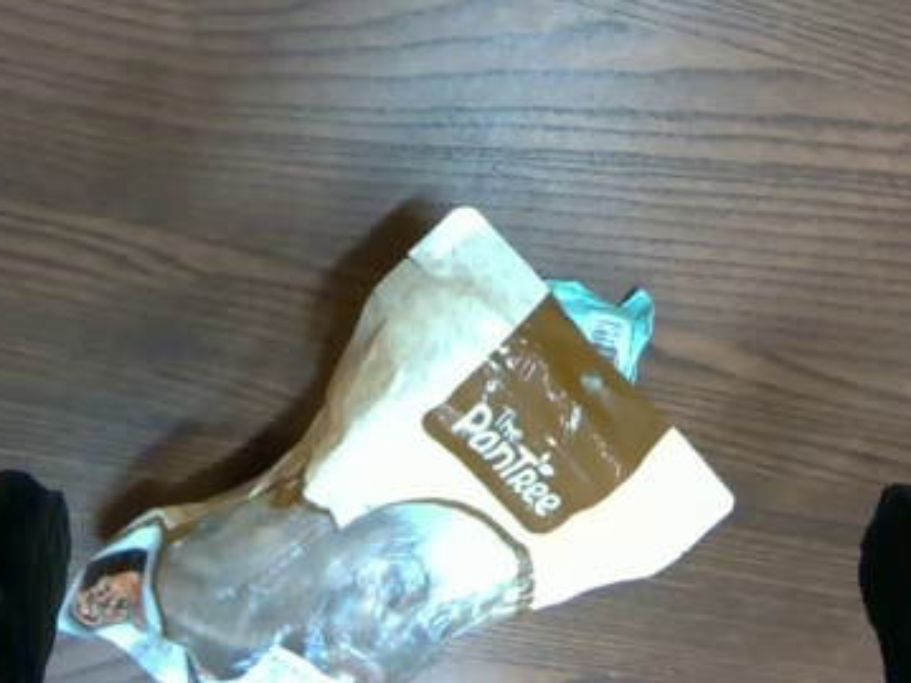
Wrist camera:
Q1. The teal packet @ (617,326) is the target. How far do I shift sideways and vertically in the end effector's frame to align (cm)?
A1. The sideways and vertical offset from the gripper's axis to the teal packet @ (617,326) is 6.5 cm to the right and 10.7 cm down.

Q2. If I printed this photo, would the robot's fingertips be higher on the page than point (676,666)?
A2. Yes.

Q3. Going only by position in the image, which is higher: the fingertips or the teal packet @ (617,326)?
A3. The teal packet @ (617,326) is higher in the image.

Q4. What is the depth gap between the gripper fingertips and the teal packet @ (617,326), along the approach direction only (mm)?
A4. The forward distance from the fingertips along the gripper's axis to the teal packet @ (617,326) is 209 mm.

